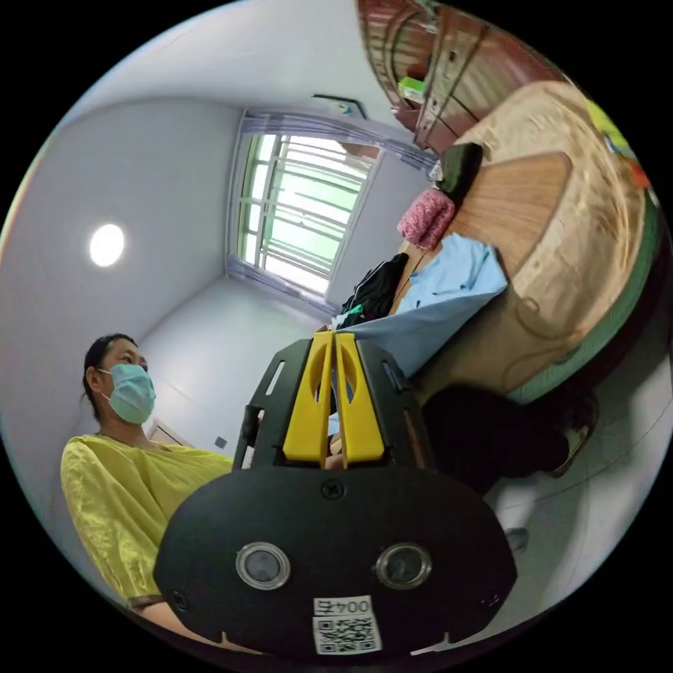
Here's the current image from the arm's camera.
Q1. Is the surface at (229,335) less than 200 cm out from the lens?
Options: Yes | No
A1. No

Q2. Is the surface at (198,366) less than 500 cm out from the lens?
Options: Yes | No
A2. Yes

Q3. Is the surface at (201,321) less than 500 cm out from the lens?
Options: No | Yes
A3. Yes

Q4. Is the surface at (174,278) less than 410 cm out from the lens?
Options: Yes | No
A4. Yes

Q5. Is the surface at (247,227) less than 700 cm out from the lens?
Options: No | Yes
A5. Yes

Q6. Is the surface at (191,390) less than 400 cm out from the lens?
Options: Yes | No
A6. Yes

